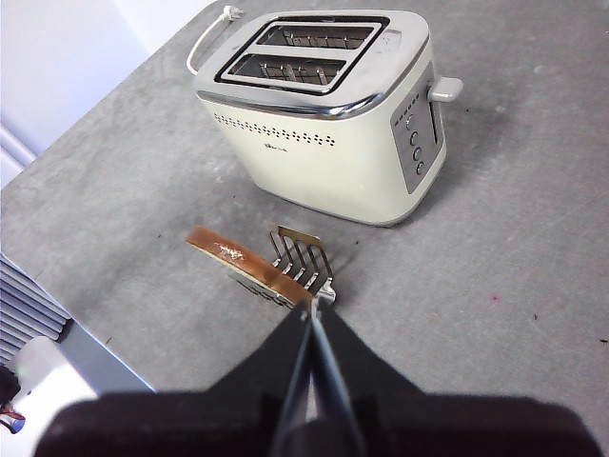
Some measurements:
In gripper-forward terms, how far away is the bread at [239, 260] from the tips in centimetres? Just the number.
21.1
left or right of the jaws: the bread at [239, 260]
left
The toaster at [324, 143]: still ahead of the fingertips after they advance 20 centimetres in the direction they face? (yes/no)
Yes.
Tell me how to nudge the arm so it's aiming right at the toaster at [324, 143]. Give it in centimetres.
right: 1.1, then up: 0.1
